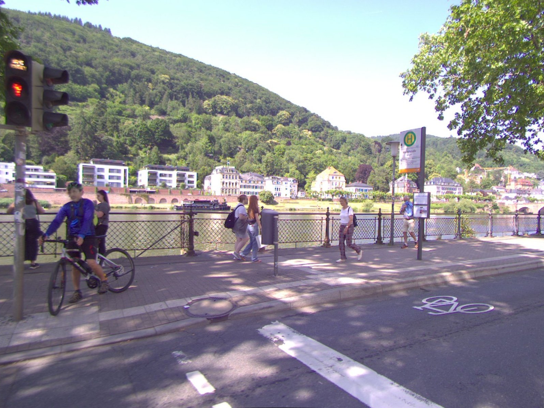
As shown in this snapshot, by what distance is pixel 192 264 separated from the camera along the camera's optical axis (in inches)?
313

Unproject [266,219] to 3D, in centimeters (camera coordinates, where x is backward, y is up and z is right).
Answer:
(-672, -29, -12)

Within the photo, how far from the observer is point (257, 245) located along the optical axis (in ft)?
26.3

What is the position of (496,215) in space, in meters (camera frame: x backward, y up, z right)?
(-16.69, -0.56, 11.41)

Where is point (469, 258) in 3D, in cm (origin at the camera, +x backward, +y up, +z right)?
(-895, -143, 536)

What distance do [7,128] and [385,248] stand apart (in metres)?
9.99

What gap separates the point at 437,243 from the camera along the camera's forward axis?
1236 centimetres

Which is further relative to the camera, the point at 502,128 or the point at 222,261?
the point at 502,128

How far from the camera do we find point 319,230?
11137 millimetres

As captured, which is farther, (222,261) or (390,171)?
(390,171)

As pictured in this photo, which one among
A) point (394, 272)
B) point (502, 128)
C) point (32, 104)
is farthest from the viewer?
point (502, 128)

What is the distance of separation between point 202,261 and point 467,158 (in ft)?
66.2

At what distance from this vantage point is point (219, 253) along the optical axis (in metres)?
9.40

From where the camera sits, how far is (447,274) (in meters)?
7.18

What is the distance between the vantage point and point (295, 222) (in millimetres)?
10770

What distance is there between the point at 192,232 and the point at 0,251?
13.3 feet

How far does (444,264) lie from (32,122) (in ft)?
27.9

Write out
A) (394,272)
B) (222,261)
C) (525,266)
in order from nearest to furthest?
(394,272) < (222,261) < (525,266)

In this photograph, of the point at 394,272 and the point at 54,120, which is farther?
the point at 394,272

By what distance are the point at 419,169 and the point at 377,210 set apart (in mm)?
3755

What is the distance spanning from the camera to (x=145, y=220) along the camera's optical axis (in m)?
8.56

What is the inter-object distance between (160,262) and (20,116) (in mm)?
4605

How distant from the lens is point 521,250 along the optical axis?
10565 millimetres
